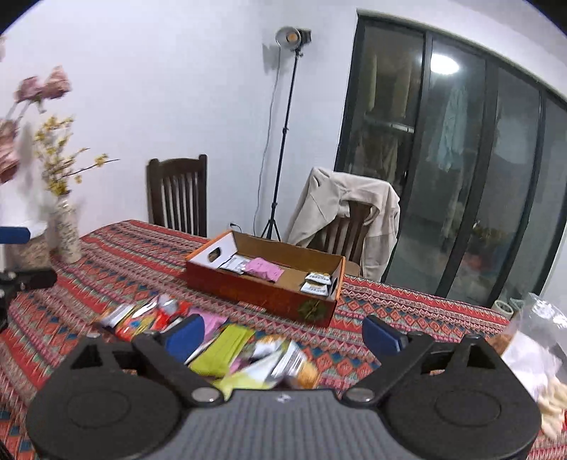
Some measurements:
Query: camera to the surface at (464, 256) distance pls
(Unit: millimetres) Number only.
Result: 1867
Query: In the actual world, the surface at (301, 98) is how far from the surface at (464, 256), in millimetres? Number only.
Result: 1830
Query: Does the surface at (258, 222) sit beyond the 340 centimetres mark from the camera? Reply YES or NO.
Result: NO.
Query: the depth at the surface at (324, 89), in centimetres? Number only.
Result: 164
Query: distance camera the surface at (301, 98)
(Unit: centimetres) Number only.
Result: 167
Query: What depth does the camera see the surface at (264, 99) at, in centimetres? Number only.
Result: 165
